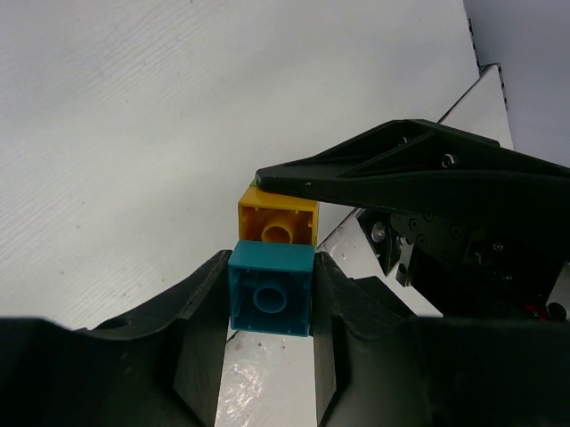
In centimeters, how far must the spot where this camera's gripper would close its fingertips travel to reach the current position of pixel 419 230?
8.1

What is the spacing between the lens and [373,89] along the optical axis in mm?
435

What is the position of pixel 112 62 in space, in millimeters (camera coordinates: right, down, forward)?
(-134, -124, 272)

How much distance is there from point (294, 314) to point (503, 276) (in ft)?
0.300

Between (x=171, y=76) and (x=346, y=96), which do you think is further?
(x=346, y=96)

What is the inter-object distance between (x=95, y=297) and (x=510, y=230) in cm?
30.6

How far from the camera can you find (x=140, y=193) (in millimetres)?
302

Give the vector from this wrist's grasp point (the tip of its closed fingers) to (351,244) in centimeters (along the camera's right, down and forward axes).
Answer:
(9.7, 1.6, 31.1)

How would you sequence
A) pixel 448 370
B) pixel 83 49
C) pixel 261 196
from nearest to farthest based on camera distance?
pixel 448 370, pixel 261 196, pixel 83 49

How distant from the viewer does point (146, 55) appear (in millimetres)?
285

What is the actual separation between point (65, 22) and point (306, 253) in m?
0.257

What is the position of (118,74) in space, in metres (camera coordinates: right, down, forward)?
(-0.131, -0.116, 0.276)

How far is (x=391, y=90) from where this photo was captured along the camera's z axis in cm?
45.3

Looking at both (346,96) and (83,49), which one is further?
(346,96)

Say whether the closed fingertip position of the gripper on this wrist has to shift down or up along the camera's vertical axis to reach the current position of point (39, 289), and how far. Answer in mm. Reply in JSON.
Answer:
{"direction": "down", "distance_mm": 39}

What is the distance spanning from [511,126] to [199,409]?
73.5cm

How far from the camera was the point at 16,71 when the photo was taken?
0.241 metres

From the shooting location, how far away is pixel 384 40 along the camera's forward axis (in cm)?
43.1

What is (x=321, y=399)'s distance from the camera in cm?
9.8

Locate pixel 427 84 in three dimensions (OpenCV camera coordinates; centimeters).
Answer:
(20.9, -19.2, 49.4)

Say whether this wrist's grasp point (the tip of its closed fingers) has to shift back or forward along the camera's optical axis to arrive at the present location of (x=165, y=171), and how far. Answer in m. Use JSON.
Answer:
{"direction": "forward", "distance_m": 0.162}

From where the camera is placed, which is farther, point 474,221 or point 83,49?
point 83,49

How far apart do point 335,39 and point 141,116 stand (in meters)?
0.233

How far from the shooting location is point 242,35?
12.90 inches

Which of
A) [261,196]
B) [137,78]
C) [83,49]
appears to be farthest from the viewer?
[137,78]

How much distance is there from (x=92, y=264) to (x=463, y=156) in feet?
0.936

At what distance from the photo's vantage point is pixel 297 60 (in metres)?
0.365
